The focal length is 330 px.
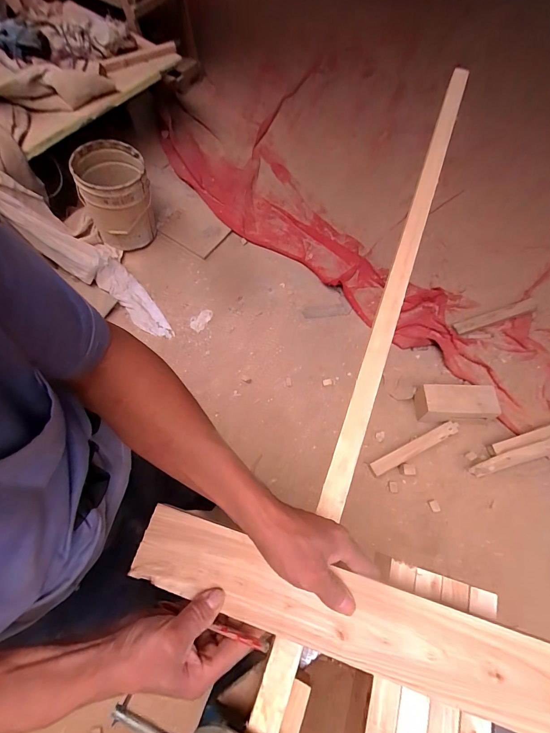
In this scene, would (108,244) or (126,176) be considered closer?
(126,176)

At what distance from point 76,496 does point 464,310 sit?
1715 millimetres

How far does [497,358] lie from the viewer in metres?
1.455

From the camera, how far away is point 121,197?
1.423 meters

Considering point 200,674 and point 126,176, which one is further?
point 126,176

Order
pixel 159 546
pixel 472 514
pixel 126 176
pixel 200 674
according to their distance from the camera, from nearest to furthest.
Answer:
pixel 200 674, pixel 159 546, pixel 472 514, pixel 126 176

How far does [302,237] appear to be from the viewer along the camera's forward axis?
1797 mm

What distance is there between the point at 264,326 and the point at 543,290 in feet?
4.202

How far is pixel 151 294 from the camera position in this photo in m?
1.649

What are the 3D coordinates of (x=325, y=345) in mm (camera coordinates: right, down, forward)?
(229, -100, 1550)

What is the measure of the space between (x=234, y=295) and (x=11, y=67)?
1.347m

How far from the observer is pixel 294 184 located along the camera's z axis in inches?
80.91

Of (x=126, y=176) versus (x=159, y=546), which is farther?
(x=126, y=176)

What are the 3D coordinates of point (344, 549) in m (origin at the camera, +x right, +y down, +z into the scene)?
(0.068, 0.178, 0.326)

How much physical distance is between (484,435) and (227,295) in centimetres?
127.5

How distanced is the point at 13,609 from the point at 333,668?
113.3 centimetres

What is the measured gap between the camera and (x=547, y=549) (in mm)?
1151

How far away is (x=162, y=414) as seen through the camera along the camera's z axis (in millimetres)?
320

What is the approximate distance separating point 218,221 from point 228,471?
5.929 ft

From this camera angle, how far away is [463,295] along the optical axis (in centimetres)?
163.7

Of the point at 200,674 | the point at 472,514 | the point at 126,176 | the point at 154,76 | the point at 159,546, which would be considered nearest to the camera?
the point at 200,674

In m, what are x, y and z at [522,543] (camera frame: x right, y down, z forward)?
(0.847, 0.604, 1.157)

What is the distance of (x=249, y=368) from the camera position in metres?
1.495
